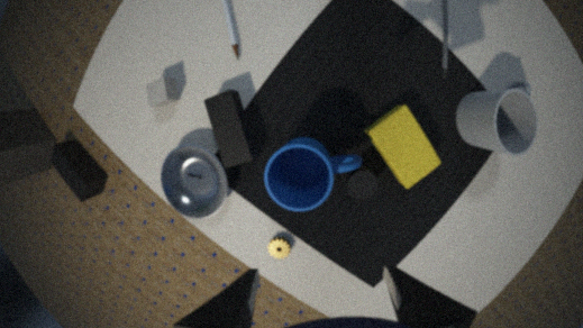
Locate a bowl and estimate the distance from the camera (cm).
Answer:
[190,188], 36.5 cm

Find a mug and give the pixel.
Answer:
[304, 173]

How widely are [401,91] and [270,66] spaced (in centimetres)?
17.9

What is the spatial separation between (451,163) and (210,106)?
34.2 cm

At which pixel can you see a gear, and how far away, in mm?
(280, 247), 371 mm

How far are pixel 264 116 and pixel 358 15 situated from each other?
0.19m

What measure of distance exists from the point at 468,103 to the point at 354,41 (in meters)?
0.17

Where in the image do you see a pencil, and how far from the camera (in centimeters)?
(228,18), 30.7 centimeters

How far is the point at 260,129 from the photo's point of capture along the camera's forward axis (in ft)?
1.11

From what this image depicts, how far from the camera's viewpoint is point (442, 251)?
0.34 m

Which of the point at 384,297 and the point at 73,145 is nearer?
the point at 384,297

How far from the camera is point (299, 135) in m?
0.34

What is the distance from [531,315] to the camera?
127.3cm

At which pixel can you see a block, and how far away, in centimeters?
(230, 128), 31.0 centimeters

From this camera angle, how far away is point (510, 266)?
0.33 meters

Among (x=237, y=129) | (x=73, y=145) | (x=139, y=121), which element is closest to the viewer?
(x=237, y=129)

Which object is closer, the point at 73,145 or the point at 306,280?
the point at 306,280

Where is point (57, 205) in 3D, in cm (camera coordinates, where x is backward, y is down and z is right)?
(-158.9, 32.4, -214.3)

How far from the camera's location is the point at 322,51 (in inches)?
12.21

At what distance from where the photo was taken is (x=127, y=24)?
0.33 metres

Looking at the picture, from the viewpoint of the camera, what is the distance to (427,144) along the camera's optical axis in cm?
27.9

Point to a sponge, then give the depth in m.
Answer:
(403,145), 0.283 m

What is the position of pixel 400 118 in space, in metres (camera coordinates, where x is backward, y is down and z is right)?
(-0.278, -0.055, 0.129)
